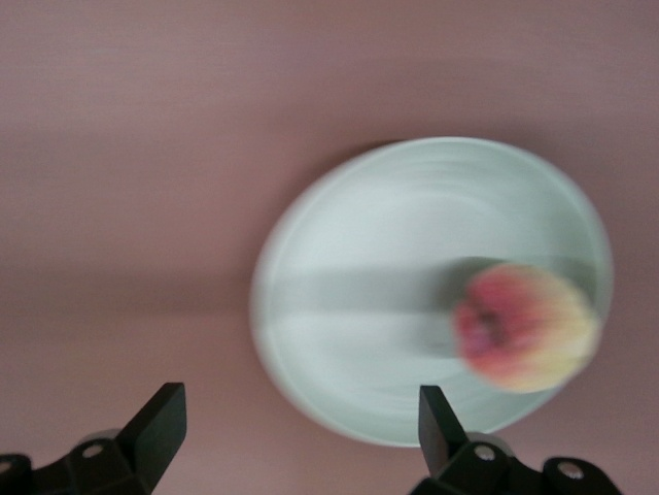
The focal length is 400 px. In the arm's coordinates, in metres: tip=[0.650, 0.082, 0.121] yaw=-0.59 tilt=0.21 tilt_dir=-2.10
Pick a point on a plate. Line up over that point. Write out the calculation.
Plate: pixel (365, 262)
Going straight down, the gripper lands at: (312, 285)
Offset right in the picture ≈ 0.036 m
Offset up in the picture ≈ 0.014 m
Picture right, in the arm's axes = (cos(yaw), sin(yaw)) = (cos(-0.59), sin(-0.59)) = (0.831, -0.556)
Picture up, in the arm's axes = (-sin(yaw), cos(yaw)) = (0.556, 0.831)
Move = offset right * picture right + offset up * picture up = 0.036 * (0.831, -0.556) + 0.014 * (0.556, 0.831) = (0.038, -0.008) m
New position = tip + move = (0.650, 0.082) + (0.038, -0.008) = (0.688, 0.074) m
Length of the move = sqrt(0.038^2 + (-0.008)^2) = 0.039 m
Lined up to begin with (within 0.02 m)? 0.039 >= 0.02, so no
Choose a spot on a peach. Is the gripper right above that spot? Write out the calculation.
Peach: pixel (525, 324)
Going straight down, the gripper lands at: (312, 285)
Offset right in the picture ≈ 0.120 m
Offset up in the picture ≈ -0.003 m
Picture right, in the arm's axes = (cos(yaw), sin(yaw)) = (cos(-0.59), sin(-0.59)) = (0.831, -0.556)
Picture up, in the arm's axes = (-sin(yaw), cos(yaw)) = (0.556, 0.831)
Move = offset right * picture right + offset up * picture up = 0.120 * (0.831, -0.556) + (-0.003) * (0.556, 0.831) = (0.098, -0.069) m
New position = tip + move = (0.650, 0.082) + (0.098, -0.069) = (0.748, 0.013) m
Length of the move = sqrt(0.098^2 + (-0.069)^2) = 0.120 m
Lined up (within 0.02 m)? 0.120 >= 0.02, so no
